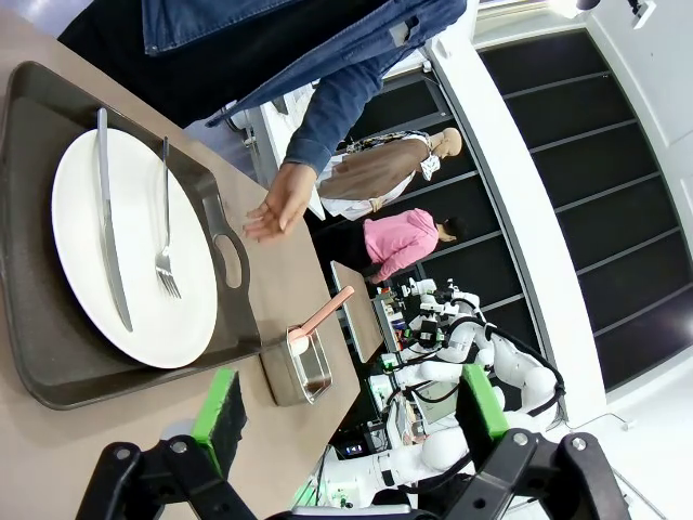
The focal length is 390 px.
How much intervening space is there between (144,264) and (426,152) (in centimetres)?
203.0

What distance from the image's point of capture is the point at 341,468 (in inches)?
39.39

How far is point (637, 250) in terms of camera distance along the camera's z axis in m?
4.057

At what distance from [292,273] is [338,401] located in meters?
0.327

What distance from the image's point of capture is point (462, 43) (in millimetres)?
4743

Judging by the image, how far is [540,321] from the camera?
14.277 ft

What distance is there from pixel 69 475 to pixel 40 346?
9.5 centimetres

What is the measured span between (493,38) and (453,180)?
7.300 ft

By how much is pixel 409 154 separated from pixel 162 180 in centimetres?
183.1

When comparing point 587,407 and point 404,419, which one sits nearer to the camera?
point 404,419

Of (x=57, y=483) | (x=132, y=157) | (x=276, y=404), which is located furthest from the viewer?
(x=276, y=404)

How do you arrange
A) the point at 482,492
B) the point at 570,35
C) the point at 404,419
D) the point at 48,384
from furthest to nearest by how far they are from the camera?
the point at 570,35
the point at 404,419
the point at 48,384
the point at 482,492

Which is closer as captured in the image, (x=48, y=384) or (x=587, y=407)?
(x=48, y=384)

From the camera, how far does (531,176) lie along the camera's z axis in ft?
14.517

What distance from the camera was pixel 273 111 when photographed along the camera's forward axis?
4.865 ft

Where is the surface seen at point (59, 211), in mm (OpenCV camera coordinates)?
(-227, -43, 253)

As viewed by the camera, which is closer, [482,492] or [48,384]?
[482,492]

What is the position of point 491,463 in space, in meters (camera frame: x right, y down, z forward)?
(0.037, 0.051, 0.088)

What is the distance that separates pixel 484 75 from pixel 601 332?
3646 millimetres

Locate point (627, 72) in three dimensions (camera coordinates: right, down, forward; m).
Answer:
(3.877, -2.665, 3.945)

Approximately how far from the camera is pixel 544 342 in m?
4.370

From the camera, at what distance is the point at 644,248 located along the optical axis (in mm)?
4030

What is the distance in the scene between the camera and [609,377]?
3984 mm
